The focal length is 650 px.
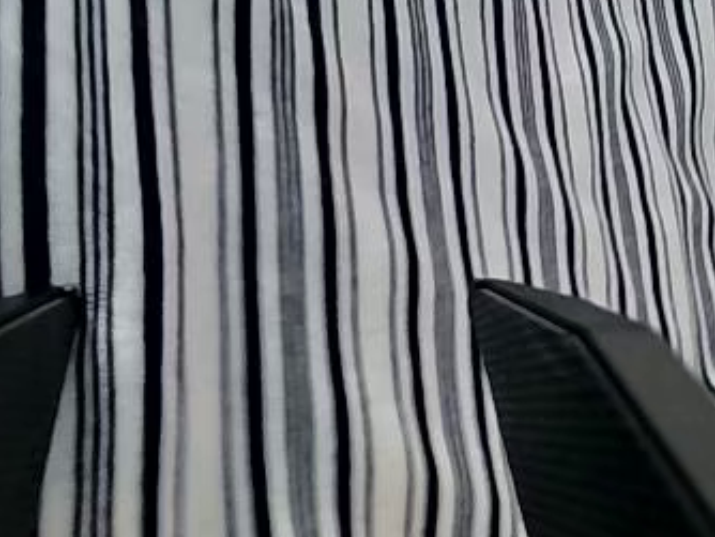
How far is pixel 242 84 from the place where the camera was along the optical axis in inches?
4.88

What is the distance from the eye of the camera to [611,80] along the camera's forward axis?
20.4 cm

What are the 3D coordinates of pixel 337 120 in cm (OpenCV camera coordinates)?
(-0.4, -3.1, 13.6)

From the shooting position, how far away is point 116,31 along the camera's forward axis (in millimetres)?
109

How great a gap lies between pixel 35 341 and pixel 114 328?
0.92 inches

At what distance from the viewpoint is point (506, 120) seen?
0.171 metres

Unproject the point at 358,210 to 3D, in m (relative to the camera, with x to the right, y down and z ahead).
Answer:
(0.000, -0.012, 0.136)

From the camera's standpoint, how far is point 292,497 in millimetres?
119

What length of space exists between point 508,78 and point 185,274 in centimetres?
10.7

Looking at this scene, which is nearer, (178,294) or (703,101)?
(178,294)

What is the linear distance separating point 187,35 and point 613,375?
0.093 m

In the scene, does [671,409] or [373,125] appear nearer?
[671,409]

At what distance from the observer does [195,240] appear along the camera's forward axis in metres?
0.114

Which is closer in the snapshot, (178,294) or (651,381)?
(651,381)

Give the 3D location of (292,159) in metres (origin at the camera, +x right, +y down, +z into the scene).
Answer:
(-0.013, -0.022, 0.128)

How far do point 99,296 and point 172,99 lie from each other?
3.8 cm

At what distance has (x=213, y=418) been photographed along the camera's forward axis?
10.9 centimetres

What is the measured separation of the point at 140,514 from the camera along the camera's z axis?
102mm

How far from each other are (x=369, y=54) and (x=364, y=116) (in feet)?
0.051

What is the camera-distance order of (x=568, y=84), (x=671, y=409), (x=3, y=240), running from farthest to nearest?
(x=568, y=84) > (x=3, y=240) > (x=671, y=409)

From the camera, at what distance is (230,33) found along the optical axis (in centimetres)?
12.4

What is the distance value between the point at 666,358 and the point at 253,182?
78 mm

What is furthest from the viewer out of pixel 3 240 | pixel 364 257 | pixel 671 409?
pixel 364 257
